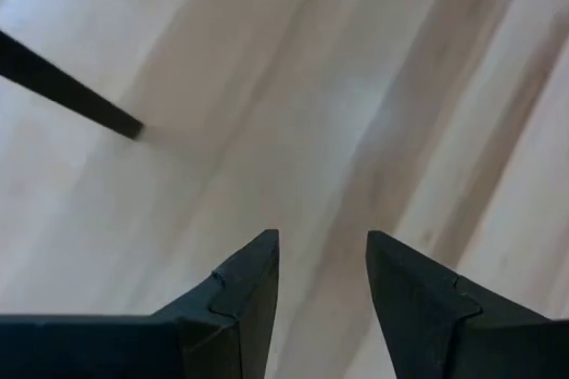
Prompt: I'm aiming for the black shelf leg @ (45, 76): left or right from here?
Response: left

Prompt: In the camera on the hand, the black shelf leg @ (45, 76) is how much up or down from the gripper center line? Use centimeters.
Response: 5.0 up

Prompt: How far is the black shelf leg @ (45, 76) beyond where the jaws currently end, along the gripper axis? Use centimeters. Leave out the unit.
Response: 2.0

